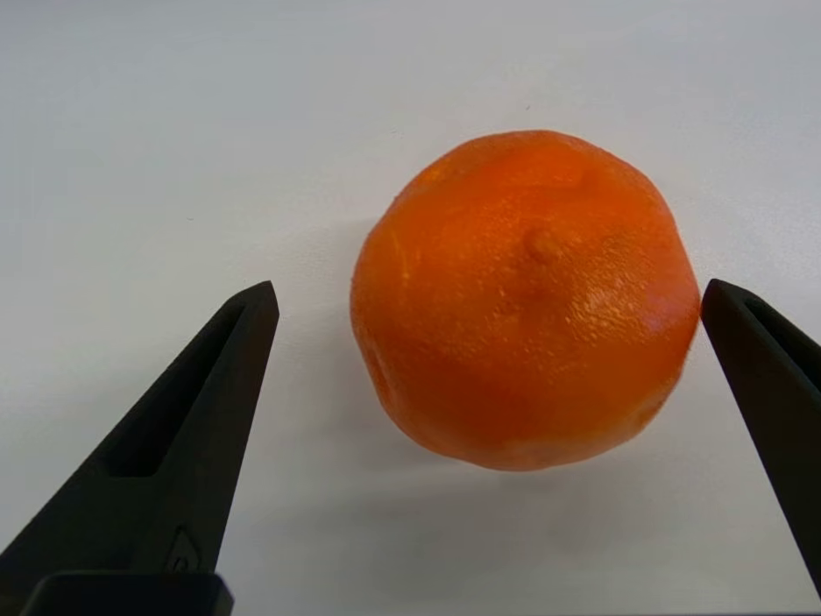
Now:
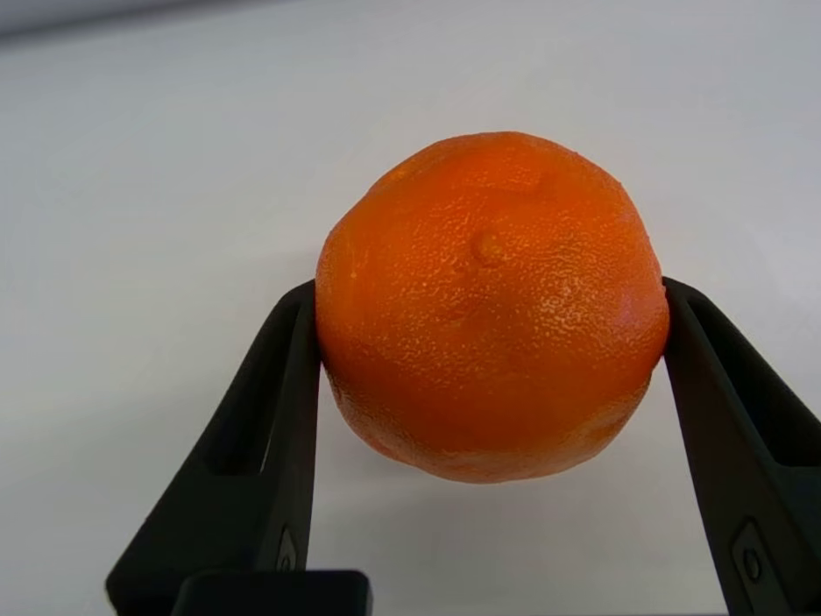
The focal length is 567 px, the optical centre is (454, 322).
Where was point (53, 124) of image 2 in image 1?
[50, 63]
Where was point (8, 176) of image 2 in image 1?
[2, 117]
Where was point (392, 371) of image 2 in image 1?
moved
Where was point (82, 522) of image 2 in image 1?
hidden
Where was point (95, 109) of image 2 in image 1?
[95, 48]
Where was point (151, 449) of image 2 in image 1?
hidden
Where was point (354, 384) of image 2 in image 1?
on the gripper
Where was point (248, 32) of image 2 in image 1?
out of view
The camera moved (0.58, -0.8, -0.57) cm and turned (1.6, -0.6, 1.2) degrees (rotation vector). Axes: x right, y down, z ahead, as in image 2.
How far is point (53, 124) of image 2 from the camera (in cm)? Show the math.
Match in image 1: (50, 63)
Lens distortion: small
With the camera's turn undone = (50, 63) rotated by (-1.6, 0.6, -1.2) degrees = (59, 92)
Disparity in y = 92 - 124 = -32 px
Pixels from centre = 92 - 322 = -230 px
Depth = (focal length · move down - pixels from centre · move ahead) / disparity = (567 · (-0.8) - (-230) · (-0.57)) / (-32) = (-453.6 - 131.1) / (-32) = -584.7 / (-32) = 18.3 cm
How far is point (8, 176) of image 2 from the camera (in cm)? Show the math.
Match in image 1: (2, 117)
Lens distortion: small
With the camera's turn undone = (2, 117) rotated by (-1.6, 0.6, -1.2) degrees = (12, 146)
Disparity in y = 146 - 176 = -30 px
Pixels from centre = 146 - 322 = -176 px
Depth = (focal length · move down - pixels from centre · move ahead) / disparity = (567 · (-0.8) - (-176) · (-0.57)) / (-30) = (-453.6 - 100.32) / (-30) = -553.92 / (-30) = 18.5 cm
